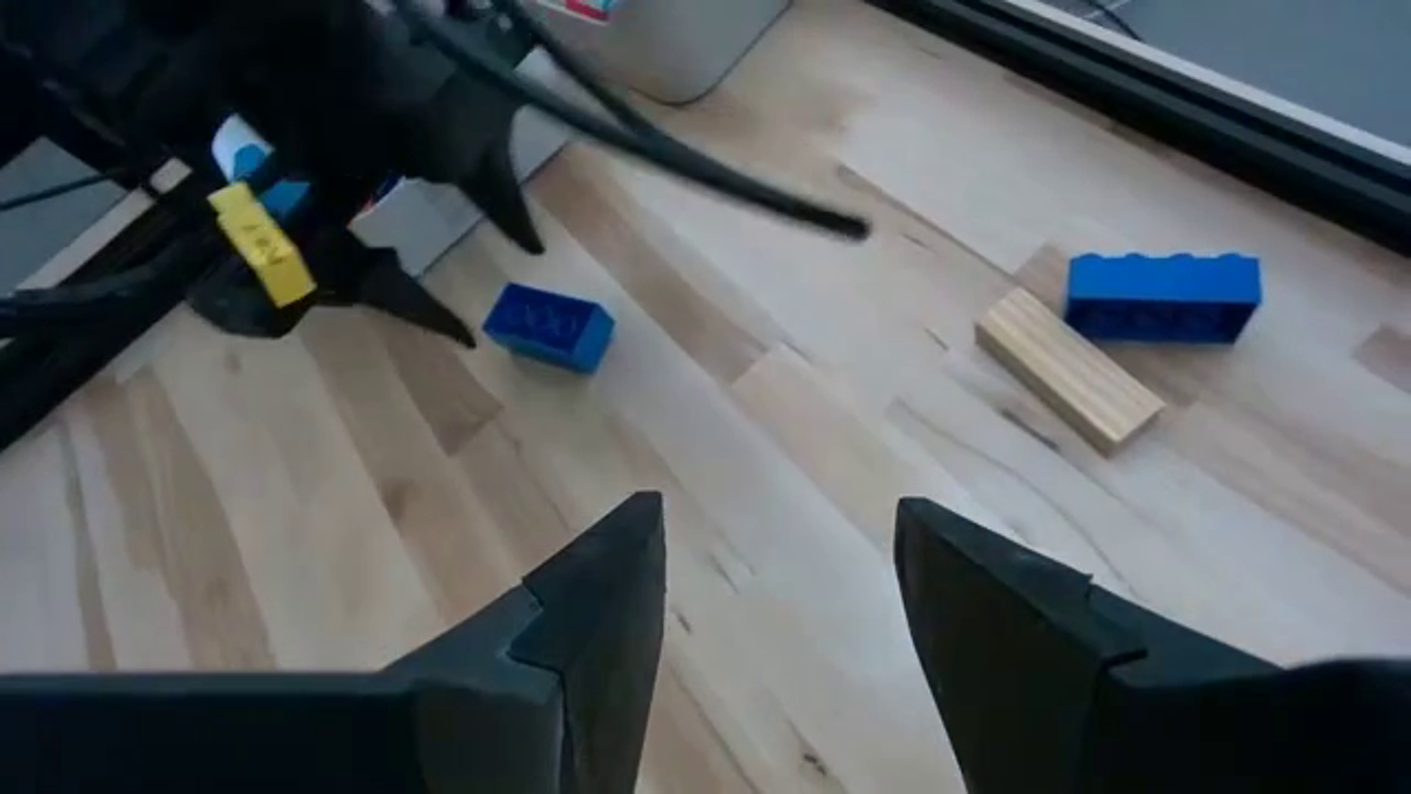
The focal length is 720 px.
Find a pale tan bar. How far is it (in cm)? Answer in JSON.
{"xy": [1068, 369], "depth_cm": 28.4}
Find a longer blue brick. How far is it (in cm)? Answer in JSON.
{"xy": [1165, 296], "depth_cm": 26.6}
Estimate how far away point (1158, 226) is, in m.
0.312
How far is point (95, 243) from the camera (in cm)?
58.9
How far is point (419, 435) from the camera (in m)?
0.398
